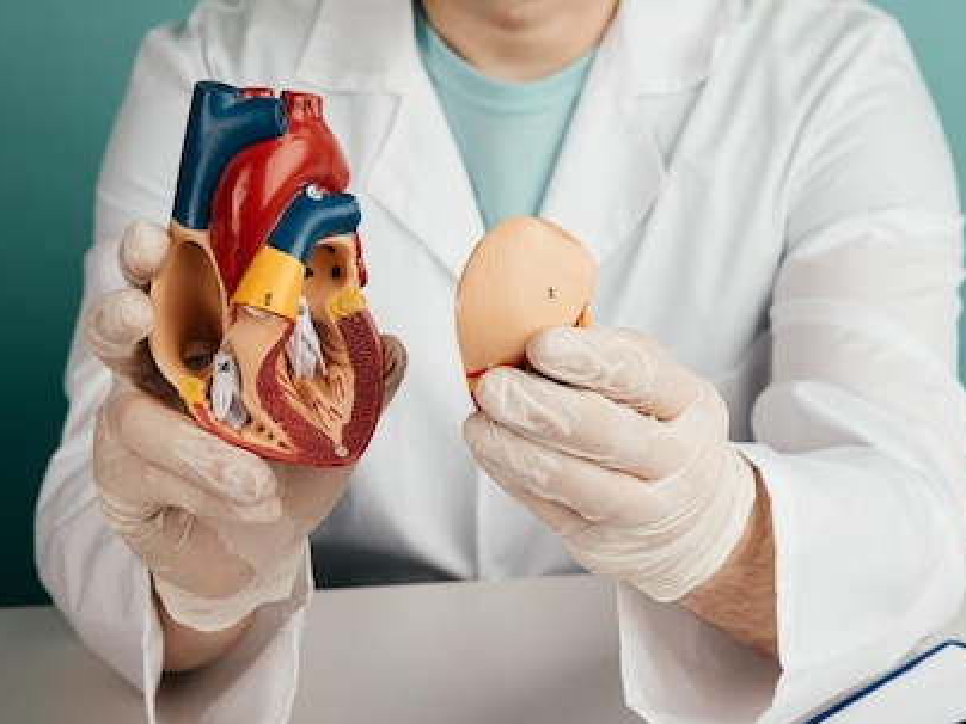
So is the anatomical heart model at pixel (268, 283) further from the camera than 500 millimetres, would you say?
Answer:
Yep.
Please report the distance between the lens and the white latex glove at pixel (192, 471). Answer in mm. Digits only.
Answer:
1112
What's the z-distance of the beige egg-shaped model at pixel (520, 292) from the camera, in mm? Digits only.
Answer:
1061
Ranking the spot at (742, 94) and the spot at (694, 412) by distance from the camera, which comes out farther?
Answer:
spot at (742, 94)
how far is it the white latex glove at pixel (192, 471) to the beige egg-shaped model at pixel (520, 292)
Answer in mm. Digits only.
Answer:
165
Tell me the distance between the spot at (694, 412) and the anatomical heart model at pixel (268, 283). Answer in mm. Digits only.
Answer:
196
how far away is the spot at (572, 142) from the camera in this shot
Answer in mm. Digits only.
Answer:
1512
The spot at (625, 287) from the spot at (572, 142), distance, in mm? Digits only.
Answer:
92
